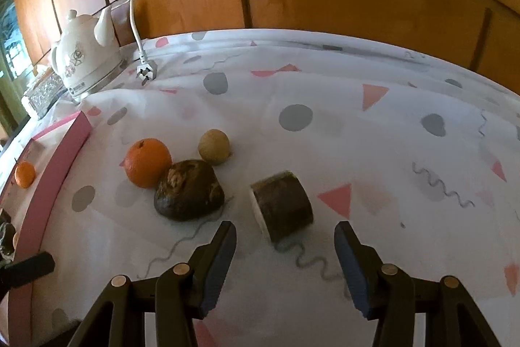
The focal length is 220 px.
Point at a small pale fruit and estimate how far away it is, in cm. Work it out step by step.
Position in the image: (213, 144)
Edge pixels: (202, 135), (226, 159)
Size in the image = sqrt((226 - 202)^2 + (159 - 135)^2) = 34 px
True size ≈ 2.6 cm
Depth = focal length * true size / size in the image = 220 * 2.6 / 34 = 16.8 cm
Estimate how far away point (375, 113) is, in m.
0.192
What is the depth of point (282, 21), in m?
0.299
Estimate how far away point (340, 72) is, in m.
0.241
